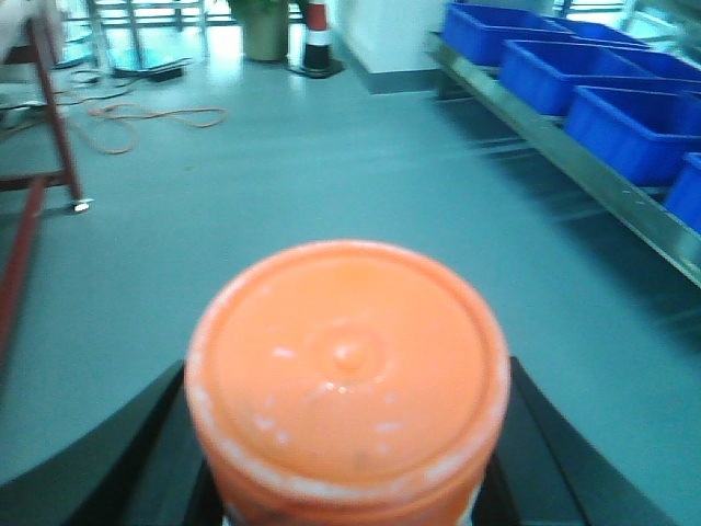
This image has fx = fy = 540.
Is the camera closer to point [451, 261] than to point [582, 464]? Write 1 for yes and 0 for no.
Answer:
0
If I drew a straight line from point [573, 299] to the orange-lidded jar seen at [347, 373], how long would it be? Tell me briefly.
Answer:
Approximately 1.761 metres.
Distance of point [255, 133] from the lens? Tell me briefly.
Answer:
Roughly 2.299 metres from the viewpoint.
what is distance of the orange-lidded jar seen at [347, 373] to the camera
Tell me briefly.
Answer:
The depth is 0.092 metres.
